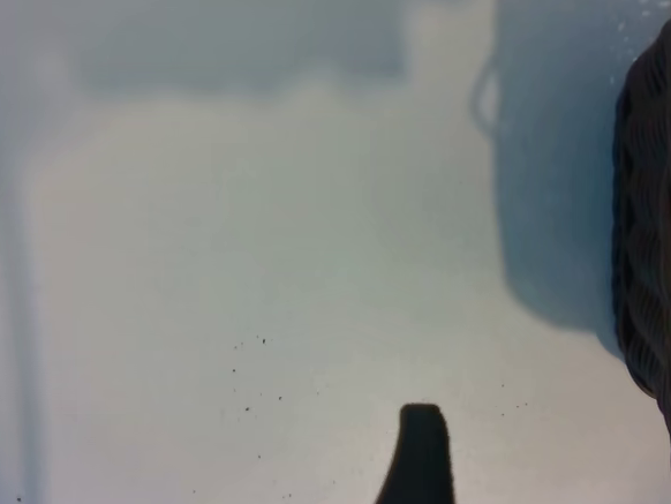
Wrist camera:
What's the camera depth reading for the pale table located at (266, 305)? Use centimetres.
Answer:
28.3 centimetres
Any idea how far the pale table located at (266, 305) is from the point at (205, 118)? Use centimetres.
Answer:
9.0 centimetres
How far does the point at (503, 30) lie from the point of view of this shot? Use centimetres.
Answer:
26.7 centimetres
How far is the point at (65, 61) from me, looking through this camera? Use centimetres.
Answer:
26.5 centimetres
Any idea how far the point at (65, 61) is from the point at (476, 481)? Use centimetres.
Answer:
27.4 centimetres
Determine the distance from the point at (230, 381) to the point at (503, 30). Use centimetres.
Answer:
20.5 centimetres
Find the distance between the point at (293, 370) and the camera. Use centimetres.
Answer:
28.7 centimetres
